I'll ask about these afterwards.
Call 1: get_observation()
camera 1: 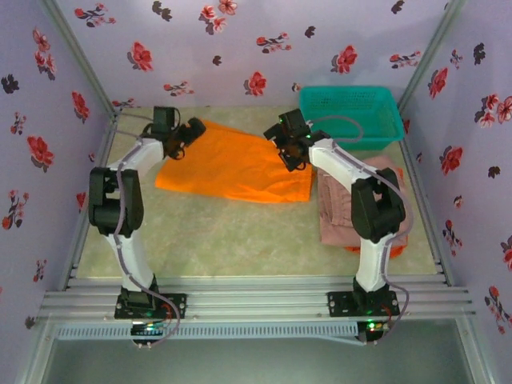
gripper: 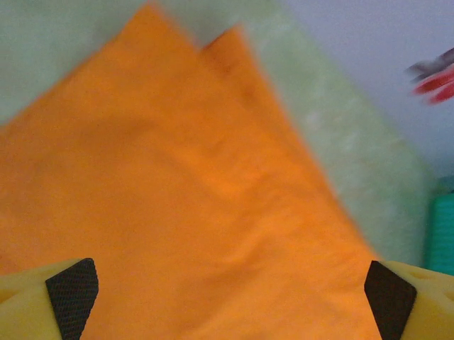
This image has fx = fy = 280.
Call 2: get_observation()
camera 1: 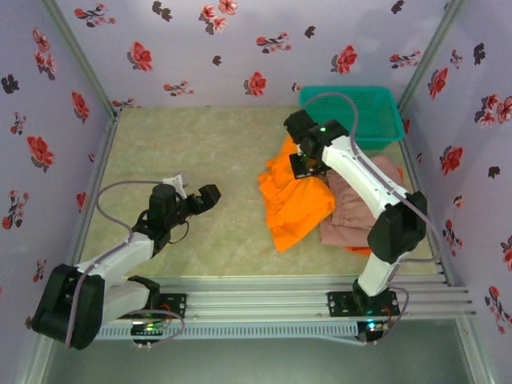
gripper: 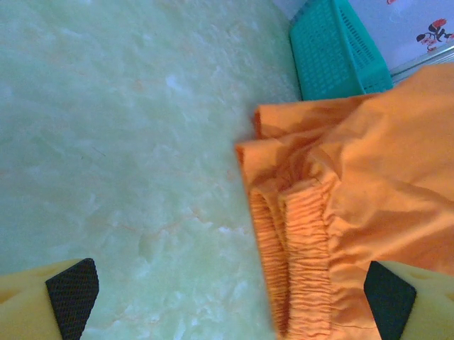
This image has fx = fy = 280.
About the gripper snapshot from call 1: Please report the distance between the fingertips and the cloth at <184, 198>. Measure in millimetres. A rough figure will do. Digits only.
101
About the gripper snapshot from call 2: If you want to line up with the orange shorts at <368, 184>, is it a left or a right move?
right
